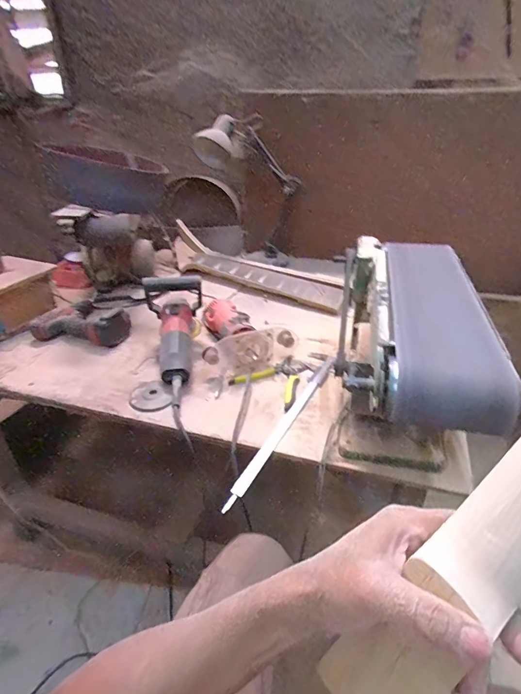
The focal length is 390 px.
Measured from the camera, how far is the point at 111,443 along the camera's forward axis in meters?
1.38

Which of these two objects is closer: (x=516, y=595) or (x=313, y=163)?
(x=516, y=595)

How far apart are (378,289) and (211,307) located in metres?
0.50

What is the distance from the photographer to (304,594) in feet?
0.84

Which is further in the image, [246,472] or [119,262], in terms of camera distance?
[119,262]

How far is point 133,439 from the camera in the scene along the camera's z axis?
1.38 meters

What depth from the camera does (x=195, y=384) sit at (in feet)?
2.55

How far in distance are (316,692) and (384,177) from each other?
123.2 centimetres

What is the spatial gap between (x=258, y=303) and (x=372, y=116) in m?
0.62

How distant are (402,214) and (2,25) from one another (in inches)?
53.91

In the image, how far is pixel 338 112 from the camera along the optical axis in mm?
1097

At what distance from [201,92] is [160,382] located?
105.4 cm

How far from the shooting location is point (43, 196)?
902mm

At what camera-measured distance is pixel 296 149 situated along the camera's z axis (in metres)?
1.16

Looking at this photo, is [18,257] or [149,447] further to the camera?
[149,447]

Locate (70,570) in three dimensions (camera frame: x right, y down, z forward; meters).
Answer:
(-0.583, 0.684, 1.188)

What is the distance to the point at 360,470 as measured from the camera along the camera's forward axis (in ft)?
1.95

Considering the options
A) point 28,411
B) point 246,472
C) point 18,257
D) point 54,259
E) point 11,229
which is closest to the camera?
point 246,472

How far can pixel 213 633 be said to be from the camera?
10.98 inches

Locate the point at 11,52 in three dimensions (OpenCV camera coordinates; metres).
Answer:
(-0.775, -0.917, 1.208)

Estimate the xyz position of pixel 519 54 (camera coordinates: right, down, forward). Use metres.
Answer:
(0.722, -0.816, 1.080)

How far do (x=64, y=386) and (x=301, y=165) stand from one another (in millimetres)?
917

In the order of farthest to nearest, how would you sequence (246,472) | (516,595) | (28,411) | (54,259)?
(28,411) > (54,259) > (246,472) > (516,595)
